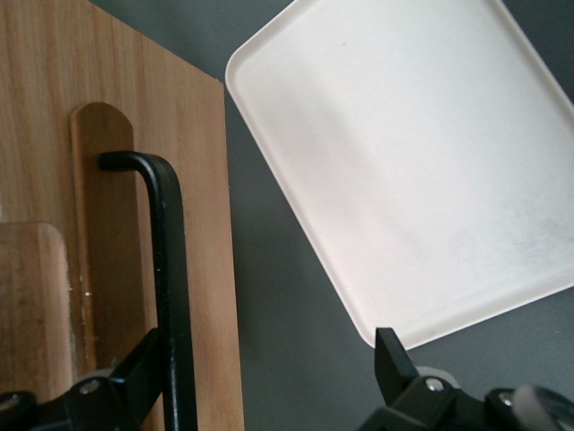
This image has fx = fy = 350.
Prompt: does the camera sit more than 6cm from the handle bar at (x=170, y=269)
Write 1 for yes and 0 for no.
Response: 1

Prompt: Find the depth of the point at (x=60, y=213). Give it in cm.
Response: 13.4cm or so.

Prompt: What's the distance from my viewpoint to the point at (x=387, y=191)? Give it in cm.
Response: I'd estimate 36.5cm.

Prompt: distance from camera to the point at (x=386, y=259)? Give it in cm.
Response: 36.9cm or so.

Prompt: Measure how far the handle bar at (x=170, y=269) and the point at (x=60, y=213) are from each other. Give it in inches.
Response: Roughly 2.0in in a straight line.

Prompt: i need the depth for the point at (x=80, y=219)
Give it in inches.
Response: I'd estimate 5.4in.

